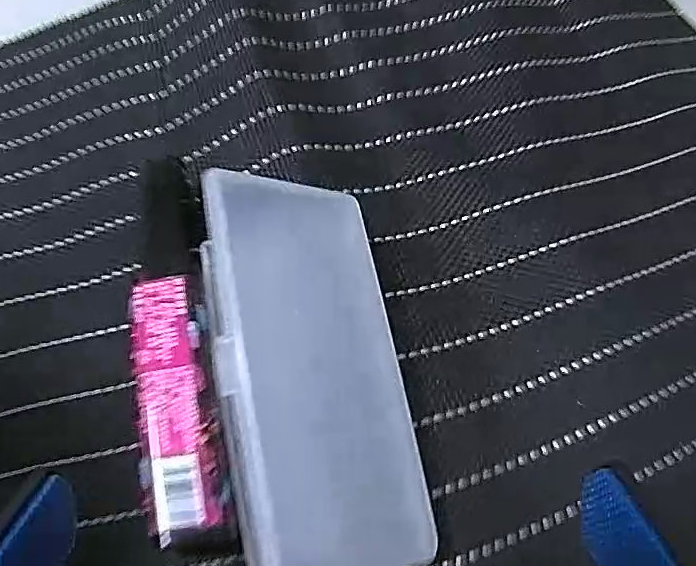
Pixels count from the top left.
* **the spot at (674, 11) depth from viewpoint:** 0.268 m
* **the black striped mat at (575, 214) depth value:** 0.208 m
* **the spot at (431, 145) distance from lens:** 0.222 m
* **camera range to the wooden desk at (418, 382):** Not in the image
